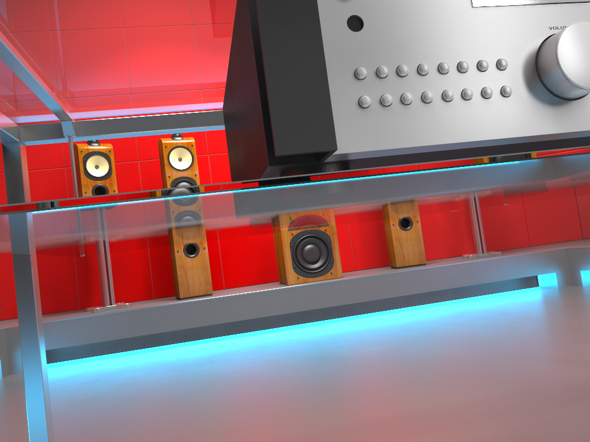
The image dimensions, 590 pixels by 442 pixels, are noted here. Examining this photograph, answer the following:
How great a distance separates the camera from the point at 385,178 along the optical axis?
306 millimetres

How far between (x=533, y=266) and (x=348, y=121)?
11.0 feet

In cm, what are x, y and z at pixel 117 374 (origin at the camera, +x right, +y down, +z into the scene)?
(-80, 70, 231)

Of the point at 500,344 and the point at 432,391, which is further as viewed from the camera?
the point at 500,344

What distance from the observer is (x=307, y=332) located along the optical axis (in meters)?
2.83

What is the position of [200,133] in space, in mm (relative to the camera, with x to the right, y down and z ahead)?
(-698, -651, 3784)

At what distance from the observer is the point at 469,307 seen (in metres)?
2.96

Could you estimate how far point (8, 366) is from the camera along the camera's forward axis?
8.85 feet

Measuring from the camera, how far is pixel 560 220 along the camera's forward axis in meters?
4.26

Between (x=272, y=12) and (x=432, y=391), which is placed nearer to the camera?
(x=272, y=12)

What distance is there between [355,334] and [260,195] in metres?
2.34

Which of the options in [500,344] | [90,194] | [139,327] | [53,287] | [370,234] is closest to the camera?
[500,344]

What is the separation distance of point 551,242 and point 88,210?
4.54 metres

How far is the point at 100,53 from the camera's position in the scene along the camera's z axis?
565 millimetres

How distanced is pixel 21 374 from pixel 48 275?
0.98 metres

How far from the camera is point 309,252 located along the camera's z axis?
127 inches

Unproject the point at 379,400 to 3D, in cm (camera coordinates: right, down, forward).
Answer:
(24, 50, 143)

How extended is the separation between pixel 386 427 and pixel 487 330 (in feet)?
3.93

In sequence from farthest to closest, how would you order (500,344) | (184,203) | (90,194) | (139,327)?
(90,194) > (139,327) > (500,344) > (184,203)

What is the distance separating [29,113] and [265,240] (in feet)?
10.1

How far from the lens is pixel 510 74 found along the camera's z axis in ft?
1.14

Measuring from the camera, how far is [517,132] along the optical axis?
34 cm

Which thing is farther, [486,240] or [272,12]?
[486,240]
